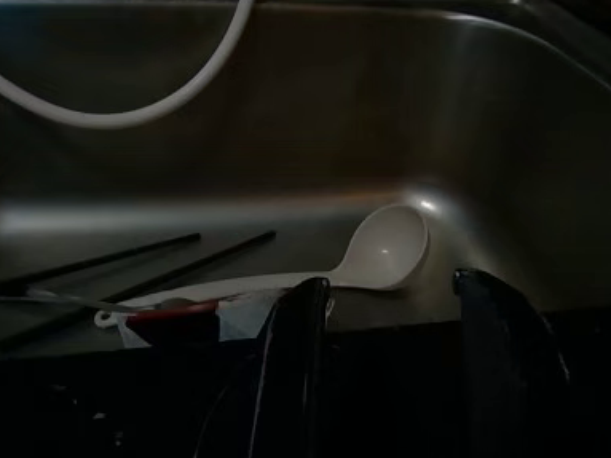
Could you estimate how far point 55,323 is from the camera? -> About 46.3 cm from the camera.
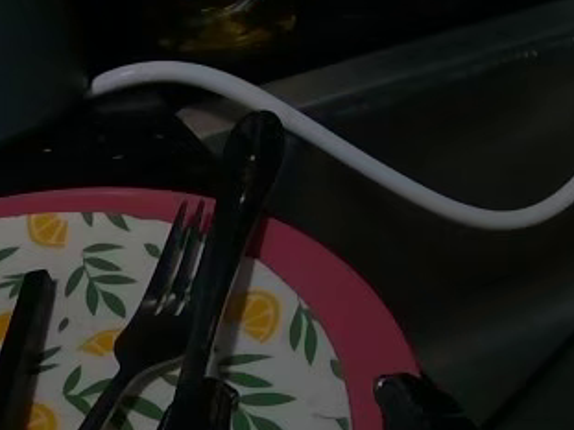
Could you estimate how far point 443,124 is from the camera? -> About 42.6 cm from the camera.
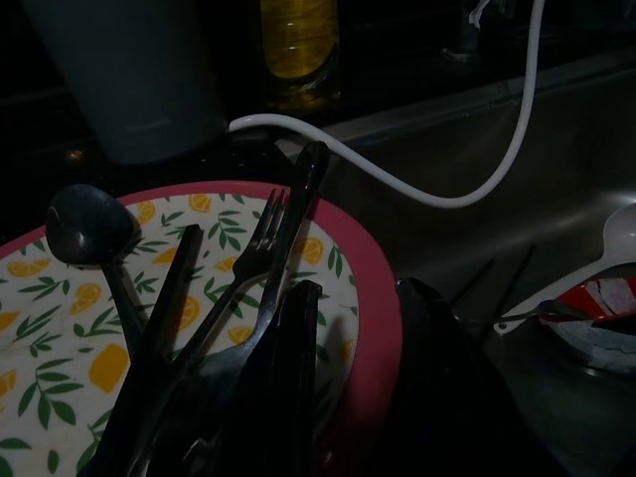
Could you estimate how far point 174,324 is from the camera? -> About 15.7 cm from the camera.
